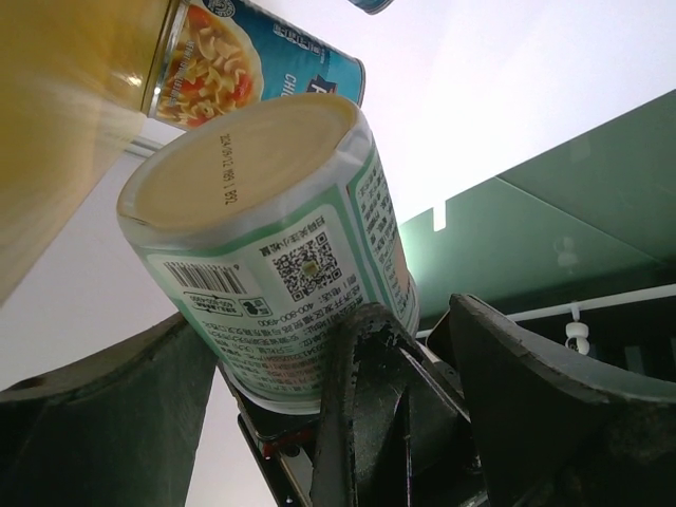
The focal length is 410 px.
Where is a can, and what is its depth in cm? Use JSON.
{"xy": [233, 57], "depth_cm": 21.4}
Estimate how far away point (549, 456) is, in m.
0.078
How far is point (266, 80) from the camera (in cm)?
22.4
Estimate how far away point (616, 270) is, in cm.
140.0
